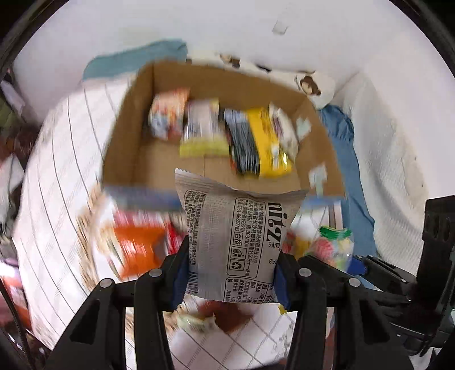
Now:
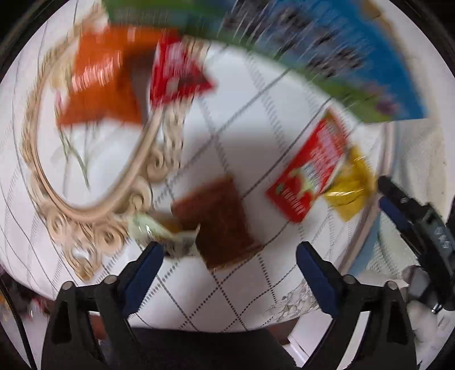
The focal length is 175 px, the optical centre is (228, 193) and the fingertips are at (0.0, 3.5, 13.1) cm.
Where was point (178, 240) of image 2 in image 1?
[205, 323]
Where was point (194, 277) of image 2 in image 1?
[219, 340]
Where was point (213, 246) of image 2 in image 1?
[224, 321]
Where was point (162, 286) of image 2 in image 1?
[201, 348]
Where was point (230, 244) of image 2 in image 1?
[233, 318]
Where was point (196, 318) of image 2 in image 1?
[226, 363]
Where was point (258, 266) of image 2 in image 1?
[254, 325]
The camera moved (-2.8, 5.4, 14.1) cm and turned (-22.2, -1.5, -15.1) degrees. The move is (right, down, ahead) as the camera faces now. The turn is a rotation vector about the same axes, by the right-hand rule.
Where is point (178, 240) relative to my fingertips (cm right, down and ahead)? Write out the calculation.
Match in image 1: (205, 323)
Lens distortion: too large to triangulate
Depth ≈ 13.2 cm
Right of the camera ≈ -4.0 cm
Down from the camera ≈ 3.8 cm
From the fingertips = (right, down, depth) - fingertips = (-4.0, 3.8, 13.2) - (0.0, 3.5, 13.1) = (-4.0, 0.3, 0.1) cm
Between the fingers? maybe
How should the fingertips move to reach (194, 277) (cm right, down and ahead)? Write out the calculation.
Match in image 1: (219, 340)
Lens distortion: too large to triangulate
Depth ≈ 15.7 cm
Right of the camera ≈ -3.4 cm
Down from the camera ≈ 8.3 cm
From the fingertips = (right, down, depth) - fingertips = (-3.4, 8.3, 15.7) - (0.0, 3.5, 13.1) = (-3.4, 4.8, 2.6) cm
Between the fingers? no
